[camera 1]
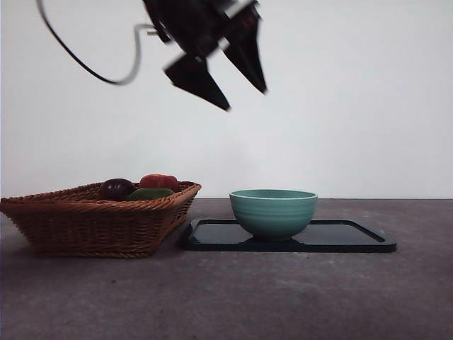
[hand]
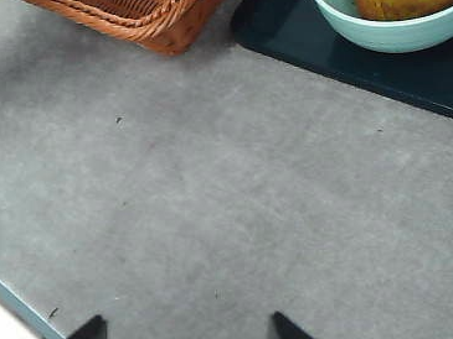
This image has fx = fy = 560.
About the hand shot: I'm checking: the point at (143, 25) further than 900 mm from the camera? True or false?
false
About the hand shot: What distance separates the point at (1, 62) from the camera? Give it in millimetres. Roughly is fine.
516 mm
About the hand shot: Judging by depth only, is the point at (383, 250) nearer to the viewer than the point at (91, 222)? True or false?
true
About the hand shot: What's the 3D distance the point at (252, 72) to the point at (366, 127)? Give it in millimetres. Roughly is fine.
98 mm
